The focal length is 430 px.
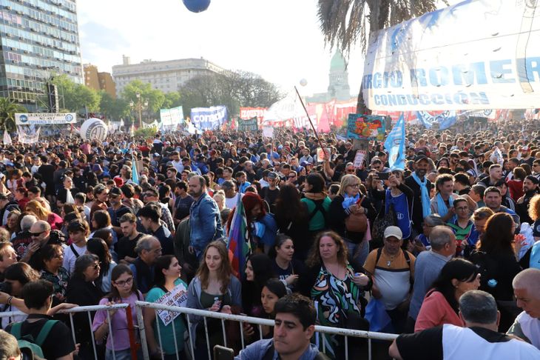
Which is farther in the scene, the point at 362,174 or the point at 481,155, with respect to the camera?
the point at 481,155

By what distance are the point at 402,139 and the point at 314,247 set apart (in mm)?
4948

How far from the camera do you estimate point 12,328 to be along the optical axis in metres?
3.04

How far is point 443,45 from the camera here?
646 centimetres

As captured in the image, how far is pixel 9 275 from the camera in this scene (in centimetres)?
369

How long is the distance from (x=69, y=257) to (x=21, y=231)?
1.20 meters

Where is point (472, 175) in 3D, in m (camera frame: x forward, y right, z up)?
(8.82, 4.12, 0.08)

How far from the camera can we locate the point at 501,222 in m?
3.91

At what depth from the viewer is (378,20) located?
12539 mm

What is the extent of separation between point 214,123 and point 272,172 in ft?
86.4

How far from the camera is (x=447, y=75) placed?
645 centimetres

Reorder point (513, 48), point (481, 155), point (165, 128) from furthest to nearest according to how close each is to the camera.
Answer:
point (165, 128)
point (481, 155)
point (513, 48)

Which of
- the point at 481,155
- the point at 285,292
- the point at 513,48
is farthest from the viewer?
the point at 481,155

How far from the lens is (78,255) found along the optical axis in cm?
483

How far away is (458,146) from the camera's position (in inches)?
602

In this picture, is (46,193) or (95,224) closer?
(95,224)

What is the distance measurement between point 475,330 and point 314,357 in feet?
2.95

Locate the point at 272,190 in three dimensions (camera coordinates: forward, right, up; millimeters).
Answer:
(7578, 45, -188)

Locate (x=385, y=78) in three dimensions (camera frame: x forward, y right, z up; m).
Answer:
(8.16, 2.18, 1.90)

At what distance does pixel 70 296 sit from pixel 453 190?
216 inches

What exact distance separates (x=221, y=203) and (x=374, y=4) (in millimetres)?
8614

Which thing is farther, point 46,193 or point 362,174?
point 46,193

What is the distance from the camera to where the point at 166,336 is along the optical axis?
3900 mm
